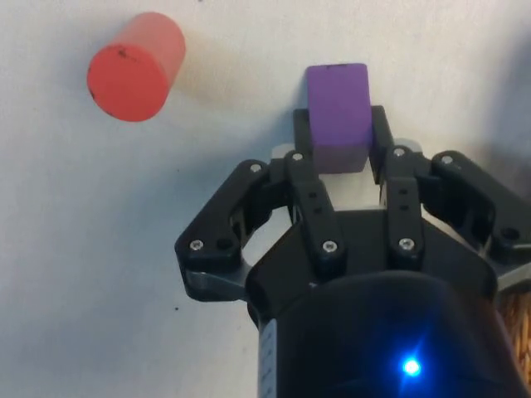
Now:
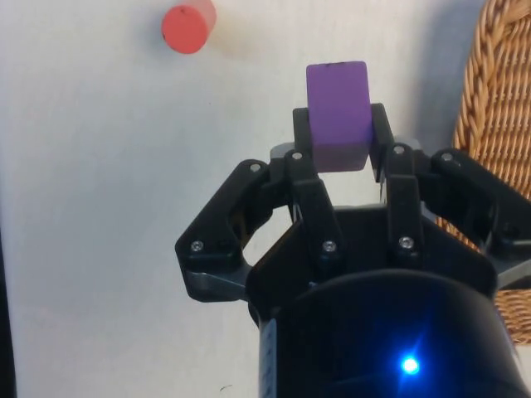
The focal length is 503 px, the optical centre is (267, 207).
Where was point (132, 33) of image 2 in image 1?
[53, 72]
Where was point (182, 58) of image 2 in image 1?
hidden
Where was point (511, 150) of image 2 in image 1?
out of view
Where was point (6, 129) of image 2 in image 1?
out of view
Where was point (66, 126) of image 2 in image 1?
out of view
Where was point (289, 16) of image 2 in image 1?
[298, 47]
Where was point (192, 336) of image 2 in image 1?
out of view
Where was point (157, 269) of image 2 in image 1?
[111, 382]
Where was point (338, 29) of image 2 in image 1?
[372, 65]
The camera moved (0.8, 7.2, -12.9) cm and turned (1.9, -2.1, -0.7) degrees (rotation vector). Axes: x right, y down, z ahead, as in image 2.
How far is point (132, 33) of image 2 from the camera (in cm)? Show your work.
Match in image 1: (53, 72)
Lens distortion: small
Corrected for the turn = (53, 72) rotated by (-1.9, 2.1, 0.7) degrees = (78, 89)
Shift in y = 89 - 33 = 56 px
Pixels from centre = 89 - 207 = -118 px
Depth = (focal length · move down - pixels from centre · move ahead) / shift = (503 · 7.2 - (-118) · (-12.9)) / 56 = (3621.6 - 1522.2) / 56 = 2099.4 / 56 = 37.5 cm
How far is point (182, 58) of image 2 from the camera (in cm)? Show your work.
Match in image 1: hidden, so can't triangulate
Depth ≈ 38.3 cm
